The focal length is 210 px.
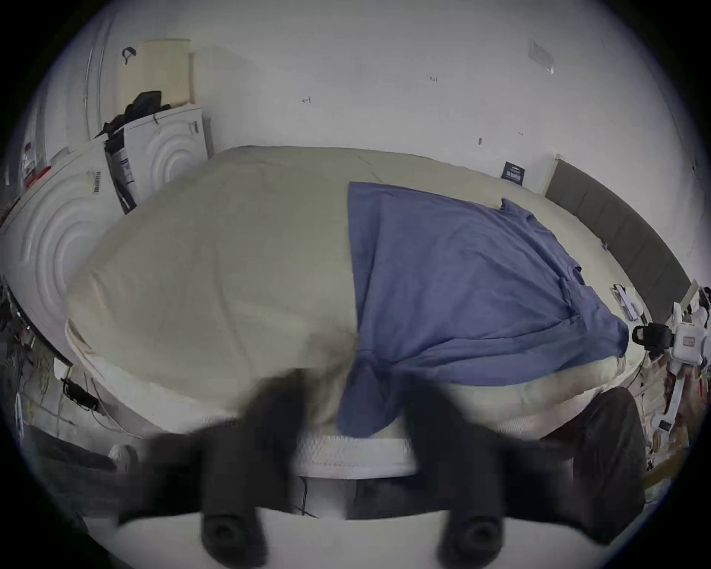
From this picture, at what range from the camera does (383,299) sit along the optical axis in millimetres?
246

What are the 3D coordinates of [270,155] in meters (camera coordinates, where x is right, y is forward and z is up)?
(-0.355, 0.720, 0.541)

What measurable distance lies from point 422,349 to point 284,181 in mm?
513

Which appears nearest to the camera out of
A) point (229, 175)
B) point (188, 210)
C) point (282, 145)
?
point (188, 210)

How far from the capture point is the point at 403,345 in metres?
0.209

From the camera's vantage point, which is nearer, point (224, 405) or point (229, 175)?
point (224, 405)

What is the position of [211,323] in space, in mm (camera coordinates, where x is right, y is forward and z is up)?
(-165, 202, -43)

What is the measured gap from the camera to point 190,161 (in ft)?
2.411

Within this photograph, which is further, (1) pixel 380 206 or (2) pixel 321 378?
(1) pixel 380 206

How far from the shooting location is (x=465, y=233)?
0.365 m

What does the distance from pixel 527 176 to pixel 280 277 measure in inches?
62.30

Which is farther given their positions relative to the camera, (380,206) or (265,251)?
(380,206)

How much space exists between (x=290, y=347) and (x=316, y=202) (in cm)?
31.3

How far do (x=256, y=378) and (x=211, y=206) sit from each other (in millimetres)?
425

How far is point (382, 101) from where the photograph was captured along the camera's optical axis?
2.602ft

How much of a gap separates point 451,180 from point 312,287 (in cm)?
69.5

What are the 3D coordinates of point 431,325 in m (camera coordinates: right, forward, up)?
(0.086, 0.226, -0.045)

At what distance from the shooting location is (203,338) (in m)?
0.188

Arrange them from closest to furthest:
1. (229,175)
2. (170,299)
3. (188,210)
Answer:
1. (170,299)
2. (188,210)
3. (229,175)

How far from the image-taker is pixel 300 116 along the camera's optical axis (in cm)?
85.9

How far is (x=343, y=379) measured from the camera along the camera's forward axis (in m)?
0.181

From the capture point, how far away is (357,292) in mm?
252

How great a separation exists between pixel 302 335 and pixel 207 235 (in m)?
0.278
